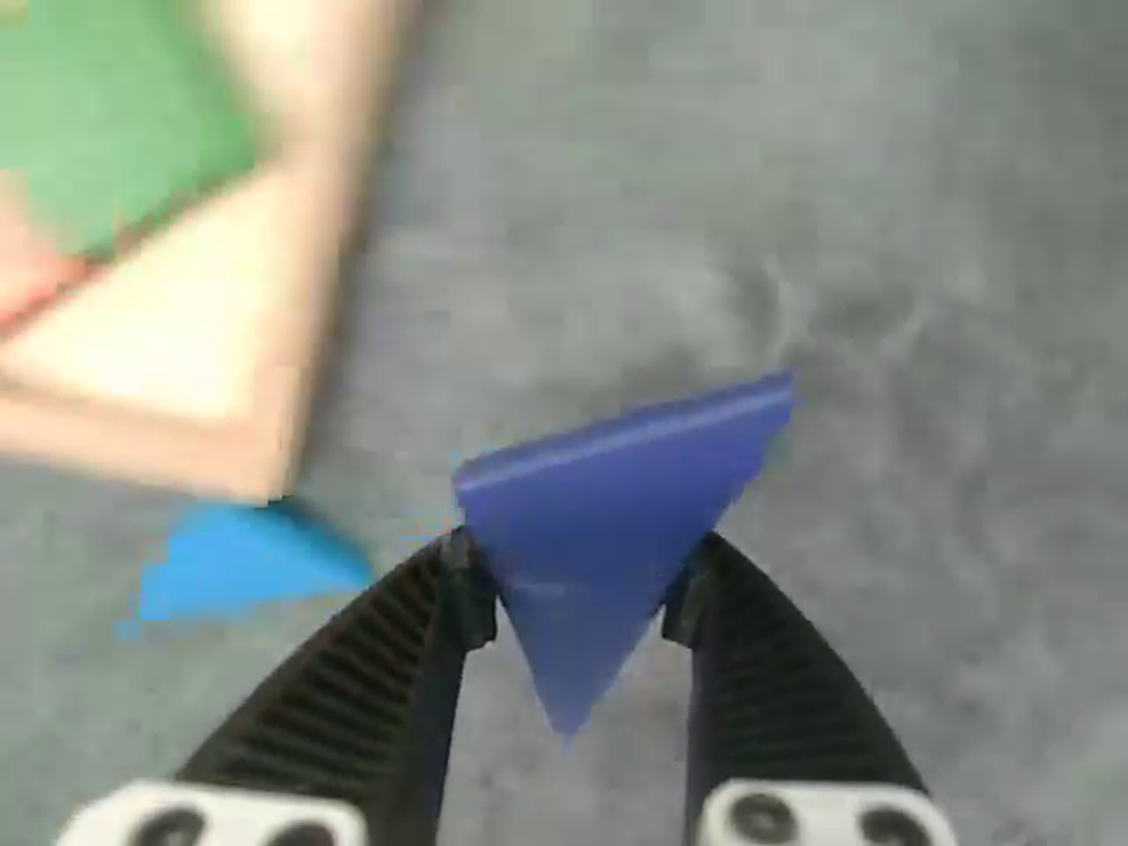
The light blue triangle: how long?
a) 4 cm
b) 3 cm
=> a)
